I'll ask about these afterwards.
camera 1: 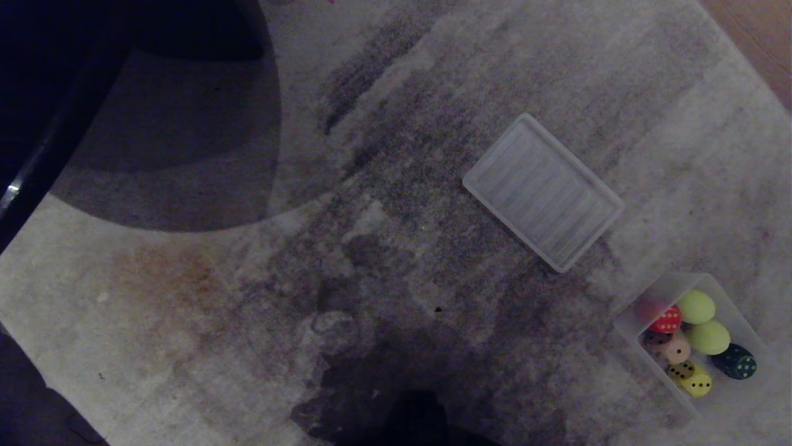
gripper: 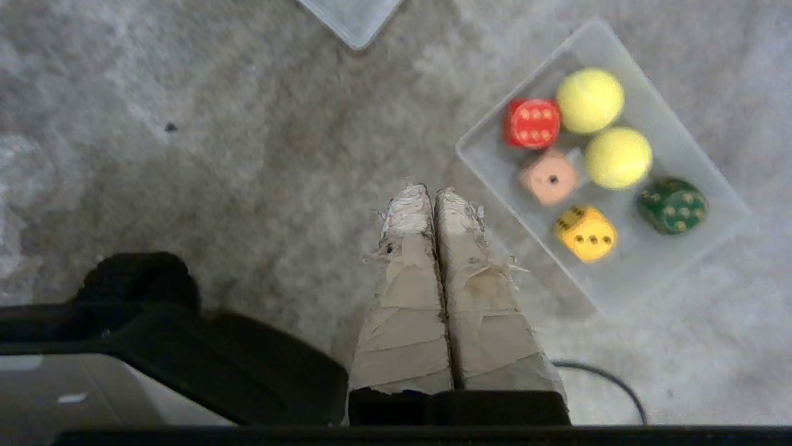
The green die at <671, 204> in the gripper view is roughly 64 millimeters across.
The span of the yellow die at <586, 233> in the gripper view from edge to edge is 65 millimeters.
